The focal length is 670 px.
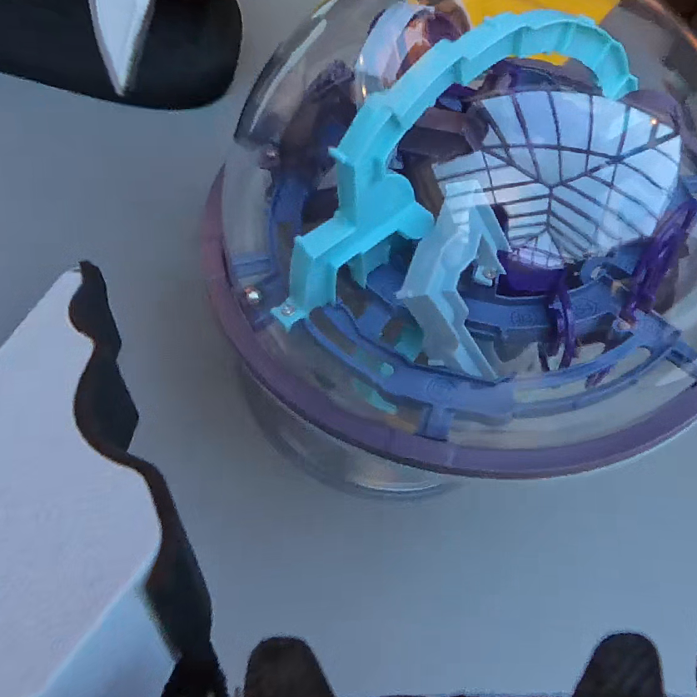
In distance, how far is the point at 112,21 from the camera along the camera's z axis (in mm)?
207

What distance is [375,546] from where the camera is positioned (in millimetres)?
234

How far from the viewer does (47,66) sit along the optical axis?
293mm

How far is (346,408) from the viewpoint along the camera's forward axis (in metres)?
0.170

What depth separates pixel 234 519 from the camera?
225 millimetres

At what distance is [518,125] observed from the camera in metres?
0.152

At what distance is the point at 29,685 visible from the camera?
0.219ft

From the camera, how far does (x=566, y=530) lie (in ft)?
0.861

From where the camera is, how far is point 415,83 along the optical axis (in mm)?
151
